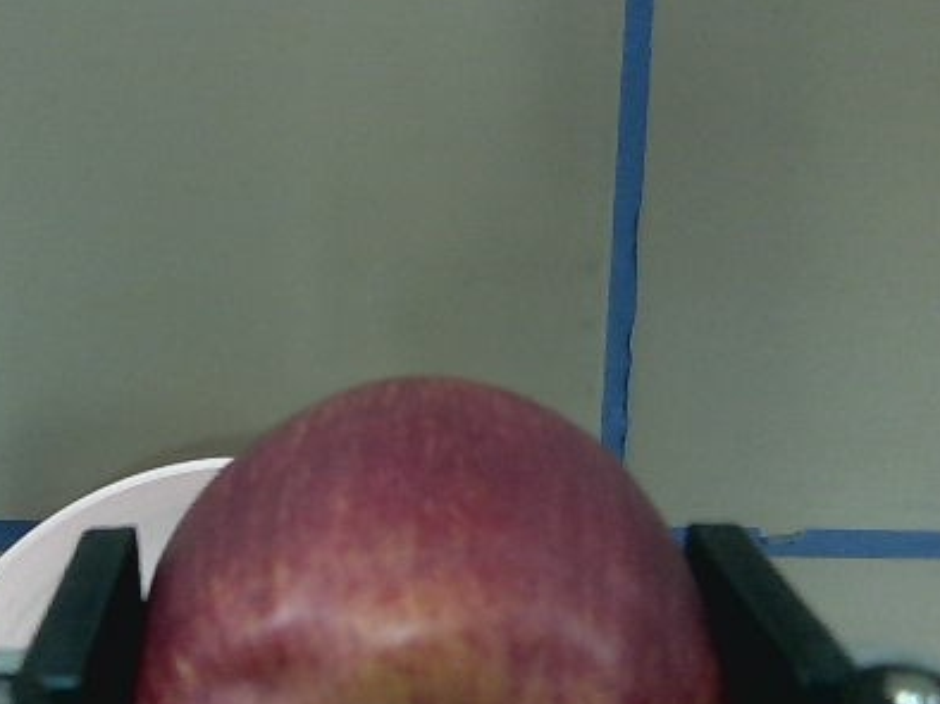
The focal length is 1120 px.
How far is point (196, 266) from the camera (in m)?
0.36
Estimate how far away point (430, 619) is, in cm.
11.5
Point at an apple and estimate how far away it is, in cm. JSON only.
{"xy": [430, 667], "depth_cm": 11.3}
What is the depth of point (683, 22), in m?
0.38
